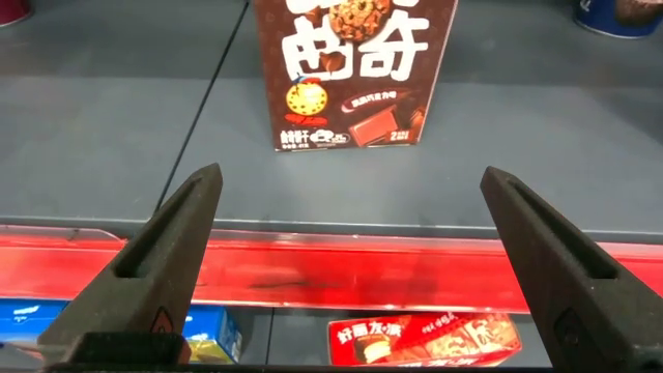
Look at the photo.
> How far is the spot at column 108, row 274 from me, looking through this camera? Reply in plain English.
Roughly 73 mm.
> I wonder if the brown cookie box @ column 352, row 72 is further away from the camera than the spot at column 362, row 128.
No
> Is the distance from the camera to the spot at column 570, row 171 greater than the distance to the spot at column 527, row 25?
No
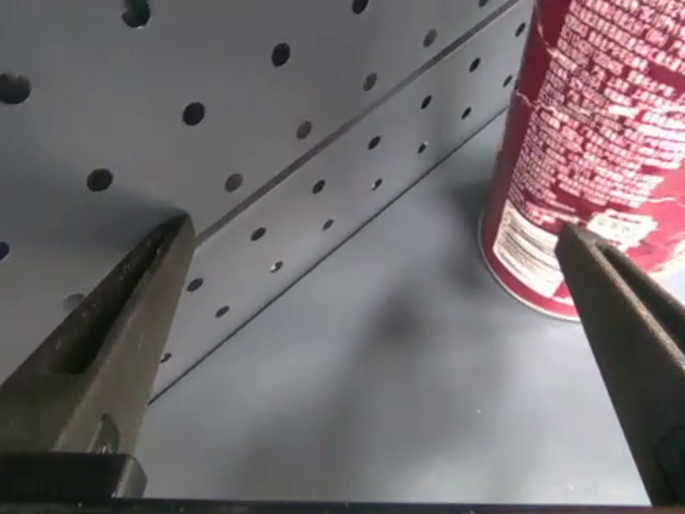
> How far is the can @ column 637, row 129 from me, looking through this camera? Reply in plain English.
Roughly 100 mm.
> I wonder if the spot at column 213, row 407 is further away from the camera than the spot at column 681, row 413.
Yes
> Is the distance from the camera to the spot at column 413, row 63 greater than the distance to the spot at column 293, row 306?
No
